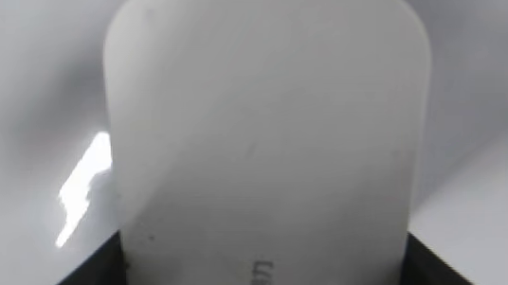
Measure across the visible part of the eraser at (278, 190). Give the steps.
Real size ≈ 6.0 cm
Endpoints: (116, 190), (411, 190)
Size in pixels = 411 - 116 = 295 px
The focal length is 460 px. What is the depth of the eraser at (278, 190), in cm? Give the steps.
Distance from the camera = focal length · real size / size in pixels = 460 · 6.0 / 295 = 9.4 cm
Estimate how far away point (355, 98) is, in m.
0.087
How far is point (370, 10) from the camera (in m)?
0.082
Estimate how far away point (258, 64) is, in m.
0.085
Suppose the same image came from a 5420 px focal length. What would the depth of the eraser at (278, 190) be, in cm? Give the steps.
Distance from the camera = focal length · real size / size in pixels = 5420 · 6.0 / 295 = 110.2 cm
